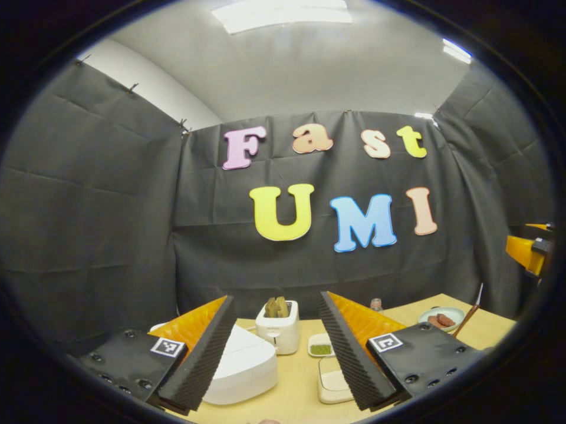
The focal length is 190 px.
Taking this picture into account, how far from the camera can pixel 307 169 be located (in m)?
1.040

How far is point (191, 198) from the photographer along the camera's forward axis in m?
1.115

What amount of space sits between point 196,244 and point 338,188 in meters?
0.887

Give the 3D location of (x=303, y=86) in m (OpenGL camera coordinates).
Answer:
(0.331, 2.076, -2.167)

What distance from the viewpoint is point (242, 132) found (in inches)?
47.95

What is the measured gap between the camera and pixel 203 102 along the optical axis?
2502 mm

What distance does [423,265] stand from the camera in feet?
2.458

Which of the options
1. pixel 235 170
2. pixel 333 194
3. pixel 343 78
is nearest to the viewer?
pixel 333 194

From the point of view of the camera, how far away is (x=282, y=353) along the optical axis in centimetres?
48.0

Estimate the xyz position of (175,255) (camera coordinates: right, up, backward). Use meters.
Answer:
(-0.674, -0.314, -1.015)

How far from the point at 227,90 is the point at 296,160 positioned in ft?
7.844

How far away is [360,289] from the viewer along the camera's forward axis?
2.656 feet

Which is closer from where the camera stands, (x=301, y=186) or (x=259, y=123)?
(x=301, y=186)

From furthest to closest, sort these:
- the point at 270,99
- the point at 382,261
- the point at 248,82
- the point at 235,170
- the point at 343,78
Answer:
the point at 270,99, the point at 248,82, the point at 343,78, the point at 235,170, the point at 382,261

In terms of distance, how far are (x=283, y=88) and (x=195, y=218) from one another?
2508 mm

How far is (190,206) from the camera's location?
109.5cm

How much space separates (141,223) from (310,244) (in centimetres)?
93.6

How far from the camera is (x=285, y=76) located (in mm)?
2008

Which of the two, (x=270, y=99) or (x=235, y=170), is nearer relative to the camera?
(x=235, y=170)

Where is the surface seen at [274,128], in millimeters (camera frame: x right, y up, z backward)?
(-53, 652, -1180)

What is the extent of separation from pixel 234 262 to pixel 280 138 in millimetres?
907

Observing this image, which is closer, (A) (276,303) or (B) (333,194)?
(A) (276,303)

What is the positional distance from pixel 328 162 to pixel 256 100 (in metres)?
2.406
